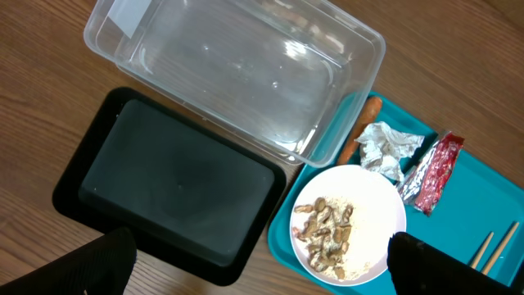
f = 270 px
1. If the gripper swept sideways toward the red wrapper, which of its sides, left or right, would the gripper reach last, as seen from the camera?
Right.
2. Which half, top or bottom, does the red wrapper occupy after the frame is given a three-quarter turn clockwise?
Top.
